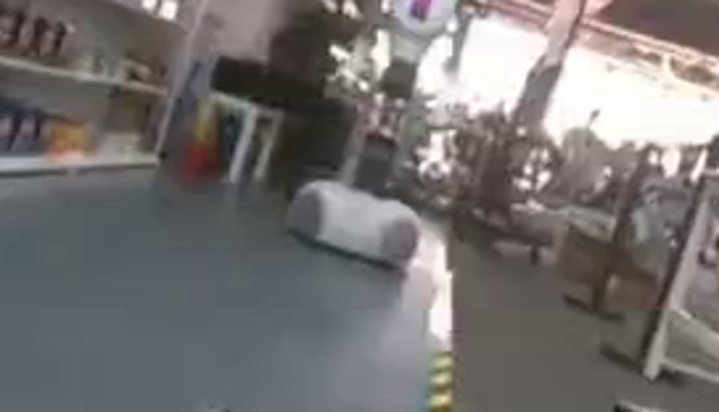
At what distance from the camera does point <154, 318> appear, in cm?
Approx. 218.8 centimetres
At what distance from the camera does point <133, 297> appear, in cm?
Approx. 234.7 centimetres
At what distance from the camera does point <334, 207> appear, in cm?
Approx. 396.3 centimetres
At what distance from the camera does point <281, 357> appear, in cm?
Approx. 212.8 centimetres
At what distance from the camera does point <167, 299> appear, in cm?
Approx. 241.4 centimetres
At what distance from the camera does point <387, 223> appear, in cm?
Approx. 397.4 centimetres
